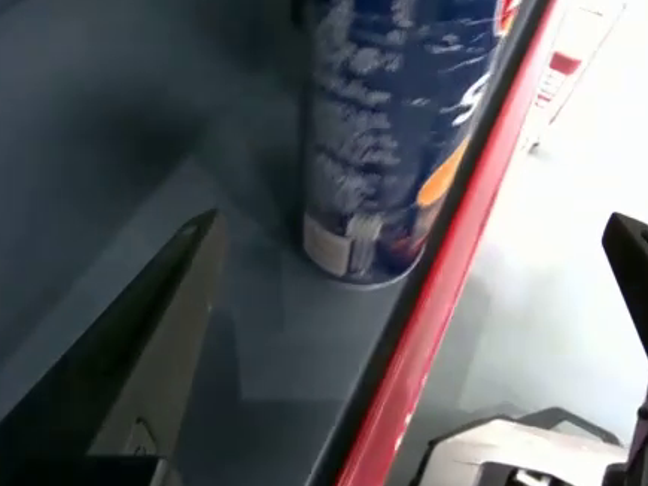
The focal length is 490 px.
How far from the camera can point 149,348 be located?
86 mm

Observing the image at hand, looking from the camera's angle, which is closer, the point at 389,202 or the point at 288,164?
the point at 389,202

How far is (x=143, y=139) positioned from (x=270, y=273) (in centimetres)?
10.9

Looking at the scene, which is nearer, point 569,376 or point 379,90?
point 379,90

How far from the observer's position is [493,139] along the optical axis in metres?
0.294

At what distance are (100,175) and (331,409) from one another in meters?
0.170

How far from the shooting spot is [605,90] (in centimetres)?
161.9

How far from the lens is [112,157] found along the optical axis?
0.276m

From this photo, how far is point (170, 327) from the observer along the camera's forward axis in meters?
0.094

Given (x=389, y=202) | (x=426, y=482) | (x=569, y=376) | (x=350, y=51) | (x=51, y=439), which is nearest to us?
(x=51, y=439)

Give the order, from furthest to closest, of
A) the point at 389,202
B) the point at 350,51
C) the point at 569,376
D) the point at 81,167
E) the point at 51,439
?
the point at 569,376
the point at 81,167
the point at 389,202
the point at 350,51
the point at 51,439

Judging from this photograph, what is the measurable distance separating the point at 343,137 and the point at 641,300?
0.311ft

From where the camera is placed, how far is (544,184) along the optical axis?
1.477m

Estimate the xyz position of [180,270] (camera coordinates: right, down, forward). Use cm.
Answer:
(-2.8, 0.6, 10.2)

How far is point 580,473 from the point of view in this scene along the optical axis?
2.934 ft

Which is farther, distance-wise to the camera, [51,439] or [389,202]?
[389,202]

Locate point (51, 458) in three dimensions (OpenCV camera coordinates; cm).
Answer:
(-3.5, 2.8, 6.8)

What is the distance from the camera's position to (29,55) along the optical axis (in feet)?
1.026

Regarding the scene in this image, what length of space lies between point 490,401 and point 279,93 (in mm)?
1056

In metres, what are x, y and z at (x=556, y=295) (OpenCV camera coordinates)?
(0.641, 0.147, 1.285)

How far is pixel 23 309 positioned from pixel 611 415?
1306 millimetres

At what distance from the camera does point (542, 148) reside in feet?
5.078

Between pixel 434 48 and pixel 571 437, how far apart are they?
101.7cm
